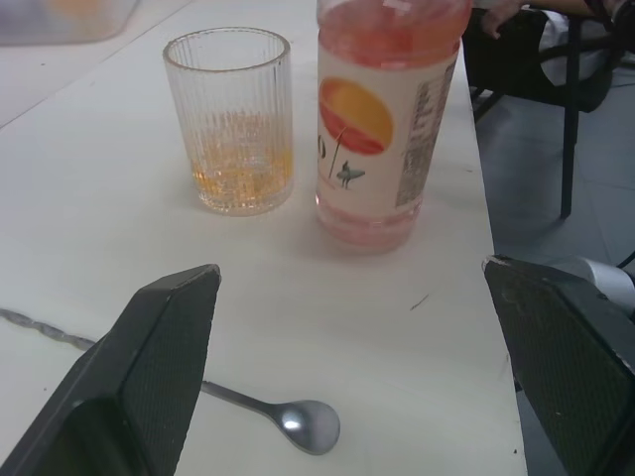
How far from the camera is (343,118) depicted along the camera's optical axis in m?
0.177

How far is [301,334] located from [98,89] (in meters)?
0.357

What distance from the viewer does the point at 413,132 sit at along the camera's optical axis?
0.580 ft

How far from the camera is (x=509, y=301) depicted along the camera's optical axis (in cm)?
8.9

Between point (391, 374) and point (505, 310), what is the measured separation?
105mm

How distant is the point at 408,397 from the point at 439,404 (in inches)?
0.54

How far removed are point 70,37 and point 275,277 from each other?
1.353 feet

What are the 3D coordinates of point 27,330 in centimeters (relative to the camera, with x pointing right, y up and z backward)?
(-14.9, -4.6, -20.0)

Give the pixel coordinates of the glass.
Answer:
[230,118]

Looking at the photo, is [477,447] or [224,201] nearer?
[477,447]

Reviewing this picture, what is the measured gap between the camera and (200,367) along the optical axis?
0.088 metres

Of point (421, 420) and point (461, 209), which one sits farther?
point (461, 209)

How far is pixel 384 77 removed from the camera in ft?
0.526

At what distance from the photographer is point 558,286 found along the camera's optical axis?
0.243 ft

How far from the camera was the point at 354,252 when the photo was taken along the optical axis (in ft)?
0.791

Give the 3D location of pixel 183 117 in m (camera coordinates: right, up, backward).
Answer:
(-0.077, 0.069, -0.223)

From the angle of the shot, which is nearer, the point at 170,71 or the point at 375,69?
the point at 375,69

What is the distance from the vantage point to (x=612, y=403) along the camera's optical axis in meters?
0.060
